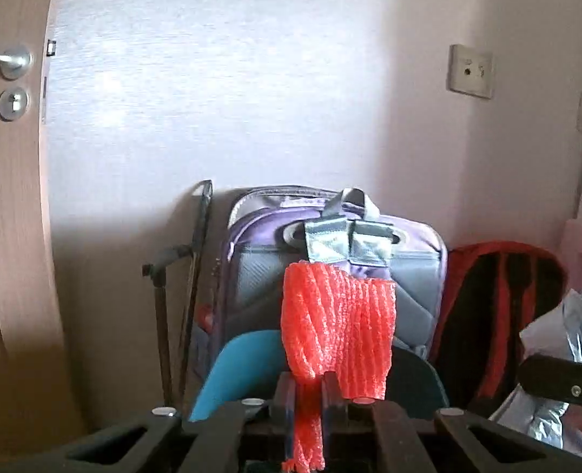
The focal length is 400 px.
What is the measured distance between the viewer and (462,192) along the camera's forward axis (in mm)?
653

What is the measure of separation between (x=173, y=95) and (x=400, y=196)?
0.405 meters

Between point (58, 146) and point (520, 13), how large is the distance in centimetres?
83.9

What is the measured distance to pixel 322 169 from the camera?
0.642 m

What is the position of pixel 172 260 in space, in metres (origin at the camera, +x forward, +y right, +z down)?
(0.608, -0.184, 0.034)

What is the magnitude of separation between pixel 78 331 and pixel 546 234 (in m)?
0.934

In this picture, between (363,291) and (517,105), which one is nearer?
(363,291)

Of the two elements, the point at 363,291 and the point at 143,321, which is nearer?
the point at 363,291

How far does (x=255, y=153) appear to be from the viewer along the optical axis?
0.631 meters

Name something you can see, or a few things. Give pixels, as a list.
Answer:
- orange foam net [338, 326]

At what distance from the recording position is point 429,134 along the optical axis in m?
0.627

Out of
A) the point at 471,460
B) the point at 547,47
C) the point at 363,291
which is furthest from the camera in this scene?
the point at 547,47

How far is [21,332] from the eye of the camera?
0.578 metres

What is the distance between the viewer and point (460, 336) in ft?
2.050

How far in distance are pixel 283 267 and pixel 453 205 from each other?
358 millimetres

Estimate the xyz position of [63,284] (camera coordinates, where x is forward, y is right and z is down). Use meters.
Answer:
(0.676, -0.434, 0.079)

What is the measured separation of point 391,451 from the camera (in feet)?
0.222

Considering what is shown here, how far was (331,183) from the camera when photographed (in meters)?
0.649
